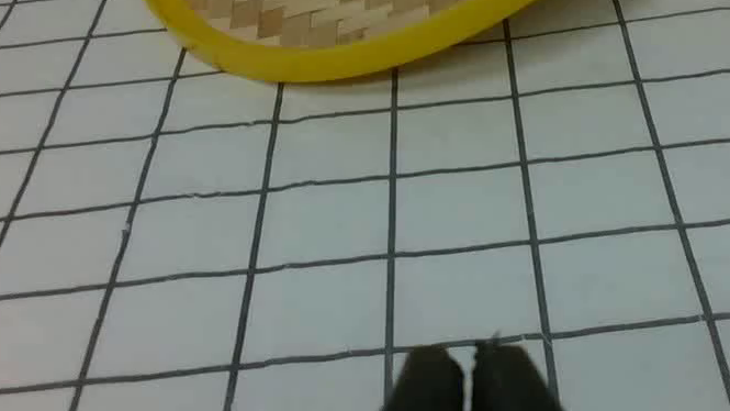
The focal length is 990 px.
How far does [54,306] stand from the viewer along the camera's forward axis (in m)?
0.339

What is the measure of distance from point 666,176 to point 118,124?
21.8cm

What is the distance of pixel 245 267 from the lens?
1.101ft

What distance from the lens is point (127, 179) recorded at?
38.2 centimetres

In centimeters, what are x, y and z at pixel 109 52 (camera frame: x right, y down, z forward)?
(-11.4, -6.9, 45.2)

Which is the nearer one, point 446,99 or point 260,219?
point 260,219

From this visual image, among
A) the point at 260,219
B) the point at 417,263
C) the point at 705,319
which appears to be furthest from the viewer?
the point at 260,219

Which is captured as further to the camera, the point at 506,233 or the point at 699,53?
the point at 699,53

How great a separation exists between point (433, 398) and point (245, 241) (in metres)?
0.251

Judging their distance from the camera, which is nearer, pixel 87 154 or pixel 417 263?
pixel 417 263

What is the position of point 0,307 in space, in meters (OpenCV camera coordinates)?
(-0.121, 0.034, 0.344)

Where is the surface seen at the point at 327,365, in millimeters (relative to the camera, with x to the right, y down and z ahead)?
(-11, 48, 299)

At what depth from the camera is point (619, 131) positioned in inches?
13.85

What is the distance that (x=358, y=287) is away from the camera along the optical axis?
32.0 cm

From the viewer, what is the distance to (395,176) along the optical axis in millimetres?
356

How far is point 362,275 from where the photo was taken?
0.323 metres

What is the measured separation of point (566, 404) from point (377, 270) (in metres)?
0.080

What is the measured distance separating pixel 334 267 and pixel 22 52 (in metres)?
0.219

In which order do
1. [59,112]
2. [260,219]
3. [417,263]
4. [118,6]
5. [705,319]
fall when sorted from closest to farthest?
[705,319]
[417,263]
[260,219]
[59,112]
[118,6]

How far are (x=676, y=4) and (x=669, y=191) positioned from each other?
0.377 feet

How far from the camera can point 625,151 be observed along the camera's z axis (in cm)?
34.4

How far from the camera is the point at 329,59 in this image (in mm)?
385

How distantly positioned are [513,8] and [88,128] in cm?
17.8
